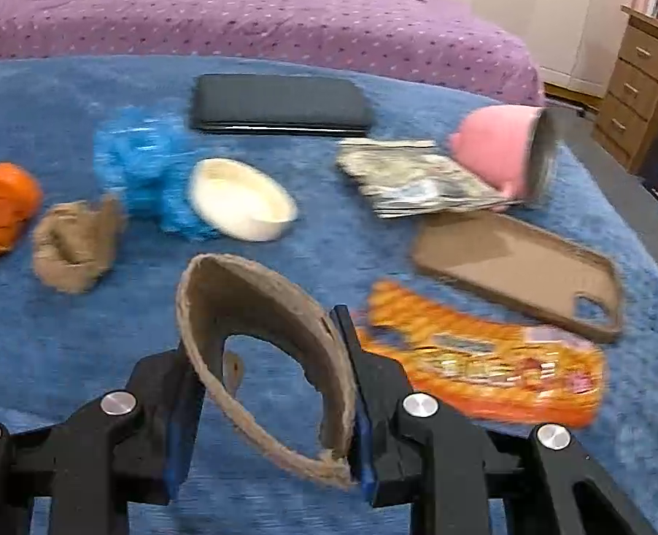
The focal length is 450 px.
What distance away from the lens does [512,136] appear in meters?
0.294

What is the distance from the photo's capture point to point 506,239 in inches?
11.46

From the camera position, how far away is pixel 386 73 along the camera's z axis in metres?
0.954

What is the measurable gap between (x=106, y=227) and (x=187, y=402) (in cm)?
15.4

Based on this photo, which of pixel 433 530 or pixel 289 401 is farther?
pixel 289 401

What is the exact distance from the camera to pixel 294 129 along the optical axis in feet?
1.154

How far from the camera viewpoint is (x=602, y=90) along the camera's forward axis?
2.410 metres

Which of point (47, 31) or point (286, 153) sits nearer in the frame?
point (286, 153)

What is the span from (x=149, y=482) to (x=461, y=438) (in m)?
0.052

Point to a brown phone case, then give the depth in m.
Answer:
(524,270), 0.273 m

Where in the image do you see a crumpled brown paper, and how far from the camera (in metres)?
[79, 241], 0.192 metres

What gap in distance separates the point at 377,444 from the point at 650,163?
7.539 feet

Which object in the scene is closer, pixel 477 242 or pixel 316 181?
pixel 477 242

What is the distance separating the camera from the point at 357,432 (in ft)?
0.261

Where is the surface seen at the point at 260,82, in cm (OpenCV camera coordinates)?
(-5.9, -16.5, 37.8)

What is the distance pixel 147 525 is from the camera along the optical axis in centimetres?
13.0

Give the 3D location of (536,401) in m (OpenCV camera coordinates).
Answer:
(0.100, 0.066, 0.194)

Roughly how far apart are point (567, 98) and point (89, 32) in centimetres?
270.3

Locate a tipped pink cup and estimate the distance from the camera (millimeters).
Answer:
(505,146), 299 millimeters

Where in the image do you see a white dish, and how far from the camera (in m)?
(243, 197), 0.252 m

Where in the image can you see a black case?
(279, 102)

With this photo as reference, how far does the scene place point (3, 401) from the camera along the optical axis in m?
0.149

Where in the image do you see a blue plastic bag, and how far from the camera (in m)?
[144,168], 0.225 m
